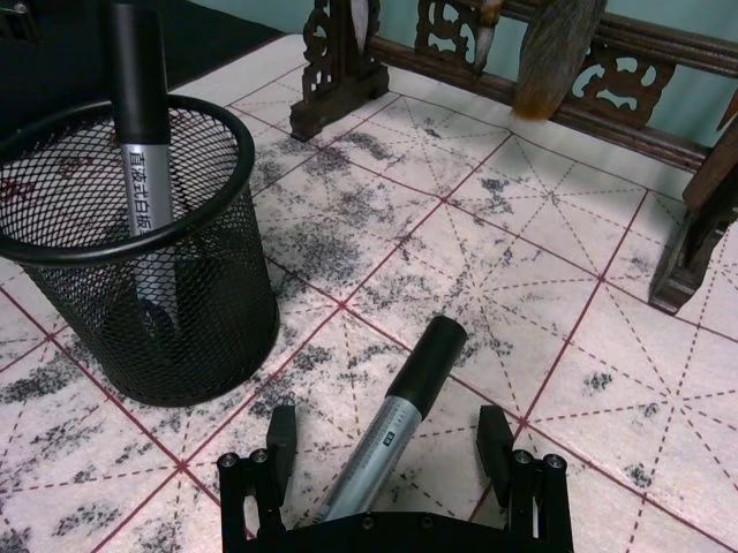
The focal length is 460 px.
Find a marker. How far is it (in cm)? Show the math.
Position in the image: (411, 396)
Opposite edges: (376, 416), (410, 435)
Apparent size = sqrt((410 - 376)**2 + (435 - 416)**2) = 39 px
Real size ~ 1.5 cm
Distance = focal length * real size / apparent size = 460 * 1.5 / 39 = 17.7 cm
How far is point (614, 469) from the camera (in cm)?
17.8
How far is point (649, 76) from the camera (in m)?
0.225
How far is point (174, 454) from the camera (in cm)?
17.9
